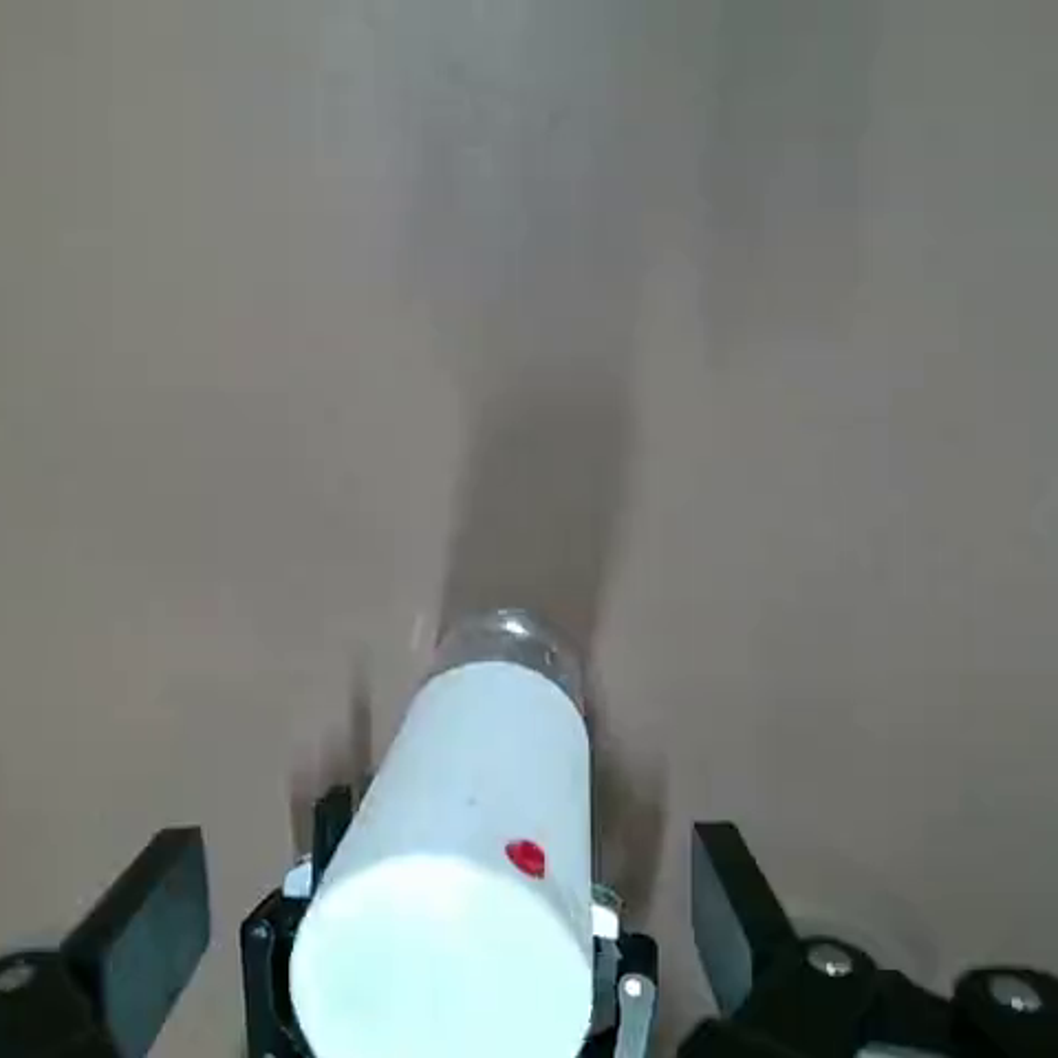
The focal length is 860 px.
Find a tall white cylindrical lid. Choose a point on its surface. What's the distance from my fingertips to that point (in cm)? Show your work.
Where the fingertips would meet: at (456, 831), depth ~ 15.6 cm
Tall white cylindrical lid: at (444, 942), depth ~ 16.0 cm
Forward = object depth - fingertip depth = 16.0 - 15.6 = 0.4 cm
Right of the fingertips ~ -0.3 cm
Down from the fingertips ~ 2.3 cm
Total distance = sqrt(forward**2 + right**2 + down**2) = sqrt(0.4**2 + (-0.3)**2 + 2.3**2) = 2.4 cm
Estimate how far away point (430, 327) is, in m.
0.316
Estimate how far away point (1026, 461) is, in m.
0.309
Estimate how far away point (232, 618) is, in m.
0.342
